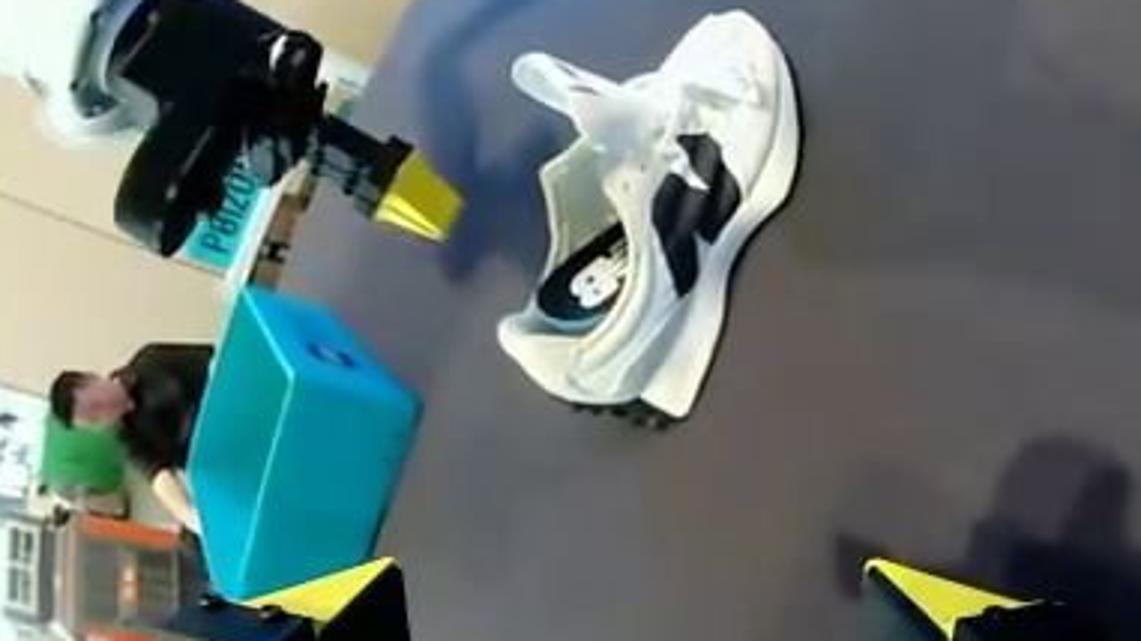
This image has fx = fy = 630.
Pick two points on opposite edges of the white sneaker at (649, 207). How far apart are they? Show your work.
True size ≈ 21.9 cm
Edge pixels: (638, 414), (658, 70)
Size in the image = √((658 - 638)² + (414 - 70)²) = 345 px
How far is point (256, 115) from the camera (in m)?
0.226
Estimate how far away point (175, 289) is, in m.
2.088
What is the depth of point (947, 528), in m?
0.280
